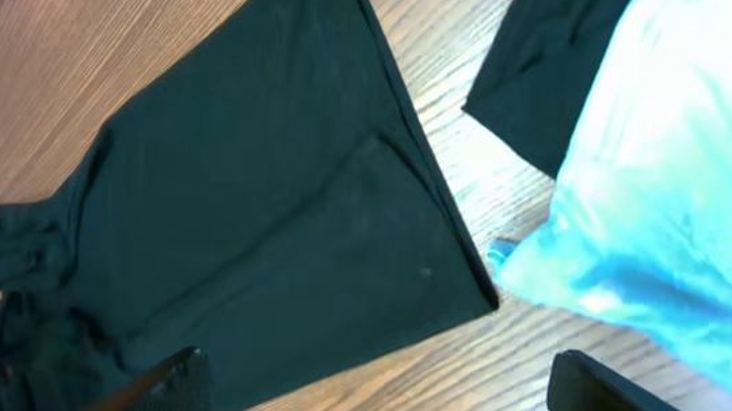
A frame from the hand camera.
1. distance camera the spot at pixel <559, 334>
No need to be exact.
approx. 28 centimeters
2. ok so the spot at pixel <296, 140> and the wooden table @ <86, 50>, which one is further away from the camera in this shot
the wooden table @ <86, 50>
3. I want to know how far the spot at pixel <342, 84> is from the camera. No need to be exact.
approx. 33 centimeters
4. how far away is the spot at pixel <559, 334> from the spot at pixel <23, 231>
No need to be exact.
approx. 55 centimeters
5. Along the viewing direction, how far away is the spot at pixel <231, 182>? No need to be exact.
approx. 38 centimeters
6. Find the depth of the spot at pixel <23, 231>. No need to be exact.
approx. 49 centimeters
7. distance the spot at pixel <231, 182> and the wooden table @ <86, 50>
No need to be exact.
approx. 22 centimeters
